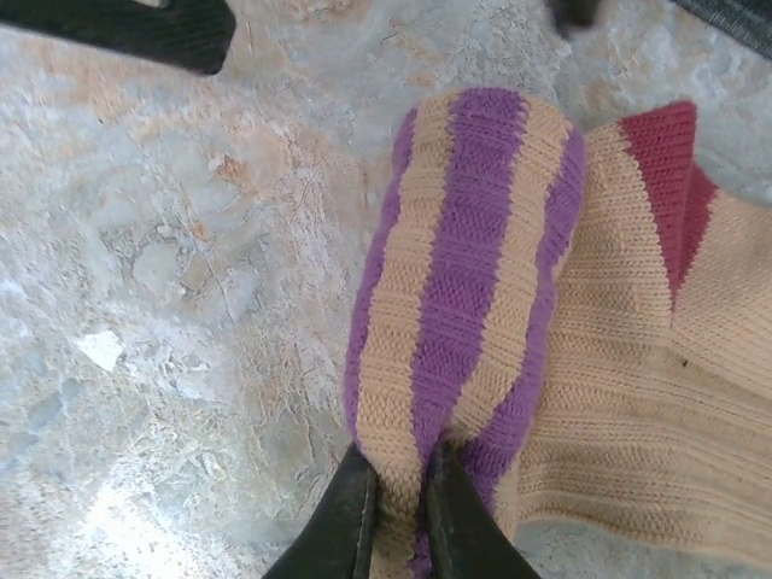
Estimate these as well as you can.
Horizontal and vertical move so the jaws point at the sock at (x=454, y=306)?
Shift 9 millimeters to the right and 35 millimeters up.
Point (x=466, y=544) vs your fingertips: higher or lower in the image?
In the image, point (x=466, y=544) appears lower than the fingertips.
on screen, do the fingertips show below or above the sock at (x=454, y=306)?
The fingertips appear below the sock at (x=454, y=306) in the picture.
